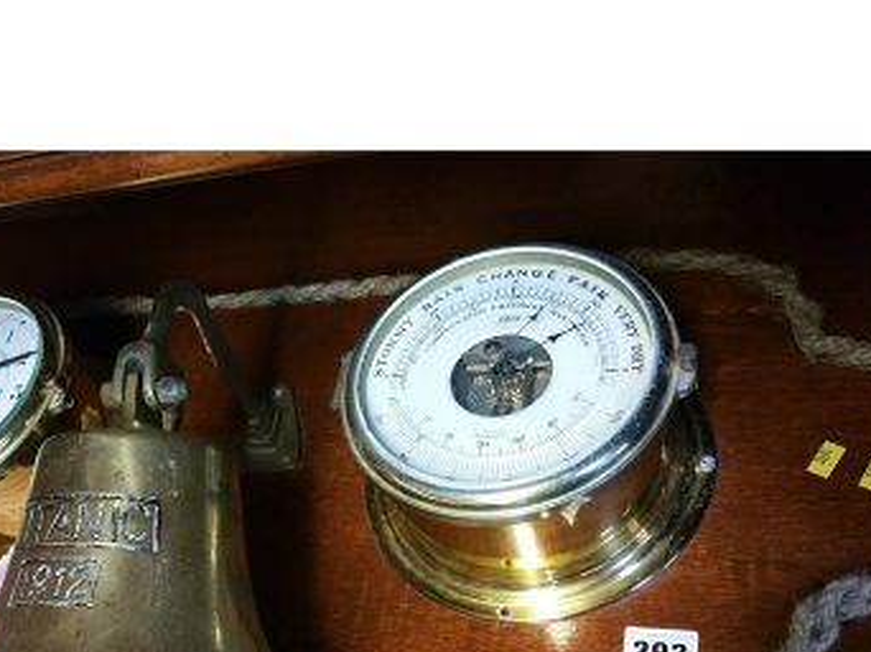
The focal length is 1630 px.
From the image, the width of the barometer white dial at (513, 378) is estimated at 16.1 centimetres.
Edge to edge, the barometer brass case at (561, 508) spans 18.1 centimetres.
